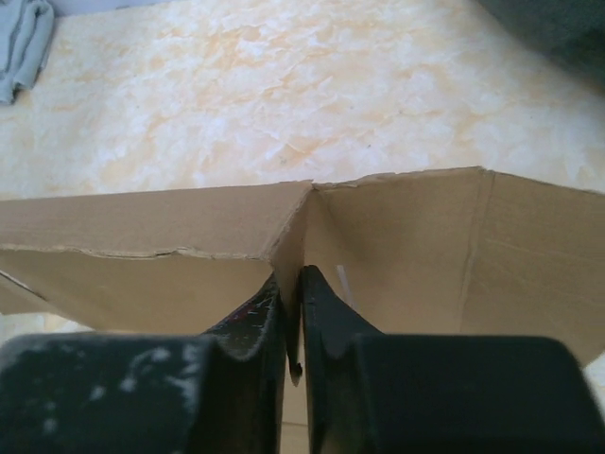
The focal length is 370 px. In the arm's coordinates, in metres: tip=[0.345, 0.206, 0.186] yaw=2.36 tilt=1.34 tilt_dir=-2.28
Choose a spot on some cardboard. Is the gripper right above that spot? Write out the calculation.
Cardboard: at (414, 283)
Going straight down, the gripper lands at: (357, 345)
Error right in the picture ≈ 0.047 m
Error up in the picture ≈ 0.016 m
Picture right, in the arm's axes = (cos(yaw), sin(yaw)) = (cos(2.36), sin(2.36)) = (-0.710, 0.704)
Picture up, in the arm's axes = (-sin(yaw), cos(yaw)) = (-0.704, -0.710)
Move = error right × picture right + error up × picture up = 0.047 × (-0.710, 0.704) + 0.016 × (-0.704, -0.710) = (-0.045, 0.022) m
Goal = tip + move = (0.345, 0.206) + (-0.045, 0.022) = (0.300, 0.228) m
Distance to move = √((-0.045)² + 0.022²) = 0.050 m
Lined up (within 0.02 m)? 0.050 ≥ 0.02, so no
